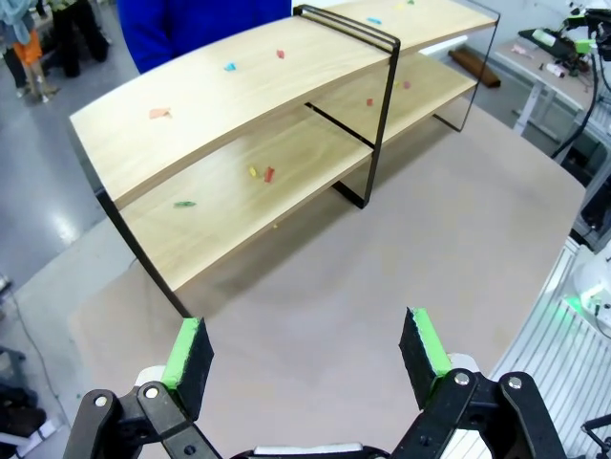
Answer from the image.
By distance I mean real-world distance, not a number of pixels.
range the point at (487, 410) to the point at (22, 210): 2.400 m
depth reading for the point at (22, 210): 1.642 m
which nearer the point at (272, 350) or the point at (487, 410): The point at (487, 410)
the point at (357, 237) depth from viewpoint: 0.663 m
